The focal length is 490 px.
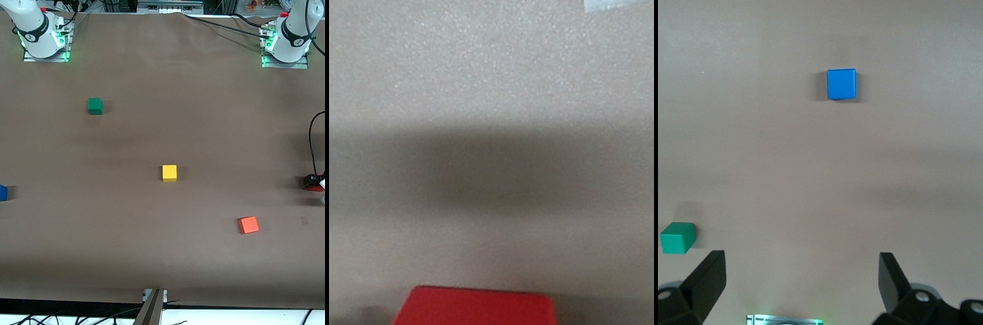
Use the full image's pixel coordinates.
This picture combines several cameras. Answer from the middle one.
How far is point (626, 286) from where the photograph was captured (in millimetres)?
167

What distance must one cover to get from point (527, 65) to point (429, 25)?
0.034 m

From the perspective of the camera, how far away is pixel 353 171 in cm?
16.5

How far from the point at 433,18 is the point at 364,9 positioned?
2.2cm

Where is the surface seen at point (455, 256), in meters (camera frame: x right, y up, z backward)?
(-0.012, -0.032, -0.168)

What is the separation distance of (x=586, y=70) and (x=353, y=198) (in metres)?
0.088

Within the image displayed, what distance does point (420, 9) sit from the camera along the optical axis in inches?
6.16

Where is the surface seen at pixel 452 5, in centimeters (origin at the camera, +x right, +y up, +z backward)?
(-1.2, 5.0, -15.6)

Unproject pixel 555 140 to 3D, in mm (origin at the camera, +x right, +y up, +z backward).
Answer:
(21, 7, -161)

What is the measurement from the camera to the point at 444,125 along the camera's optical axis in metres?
0.161

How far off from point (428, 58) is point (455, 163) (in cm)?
3.5

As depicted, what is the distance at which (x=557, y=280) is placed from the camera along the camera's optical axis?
6.60 inches

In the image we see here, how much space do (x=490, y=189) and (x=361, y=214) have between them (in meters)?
0.045

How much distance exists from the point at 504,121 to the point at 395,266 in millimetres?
62

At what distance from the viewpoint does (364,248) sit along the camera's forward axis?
0.168 meters

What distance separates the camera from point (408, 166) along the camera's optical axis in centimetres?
16.4

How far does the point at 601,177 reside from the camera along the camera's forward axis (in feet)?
0.532

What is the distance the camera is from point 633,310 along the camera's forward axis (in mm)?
168
